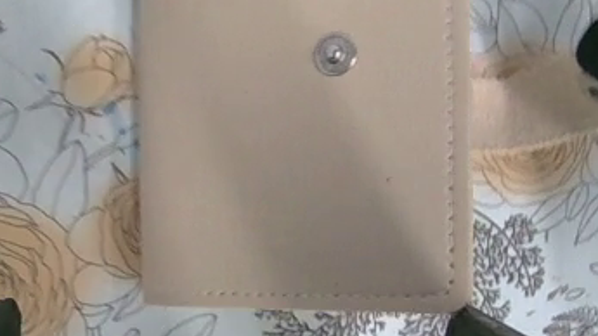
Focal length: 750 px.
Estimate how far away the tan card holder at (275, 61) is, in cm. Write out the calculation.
Real size: about 7.5 cm
Edge pixels: (139, 65), (467, 56)
Size in the image = sqrt((467 - 139)^2 + (65 - 56)^2) = 328 px
Depth = focal length * real size / size in the image = 750 * 7.5 / 328 = 17.1 cm
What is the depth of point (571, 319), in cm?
21.0
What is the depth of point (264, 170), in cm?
16.6
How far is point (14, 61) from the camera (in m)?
0.179
